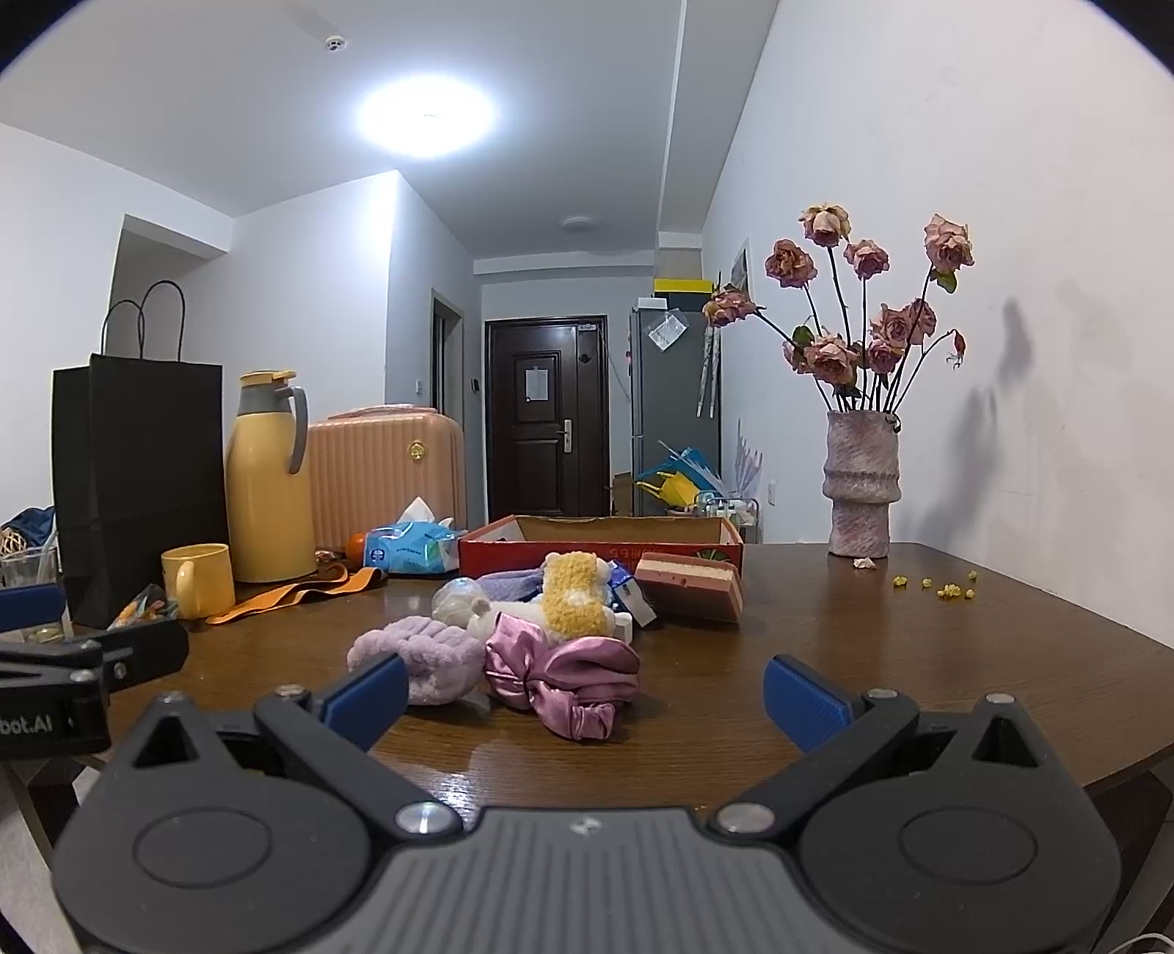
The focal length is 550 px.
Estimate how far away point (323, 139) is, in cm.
215.3
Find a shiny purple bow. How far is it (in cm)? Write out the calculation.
Position in the image: (572, 684)
Opposite edges: (548, 728), (567, 642)
Span in the image = √((567 - 548)² + (728 - 642)²) = 88 px
True span ≈ 5.5 cm
Depth = focal length × true span / span in the image = 550 × 5.5 / 88 = 34.4 cm
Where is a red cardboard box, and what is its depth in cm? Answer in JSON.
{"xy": [478, 544], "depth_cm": 61.5}
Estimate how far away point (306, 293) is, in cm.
280.4
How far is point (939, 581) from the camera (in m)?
0.63
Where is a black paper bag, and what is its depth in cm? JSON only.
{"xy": [136, 428], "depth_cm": 48.2}
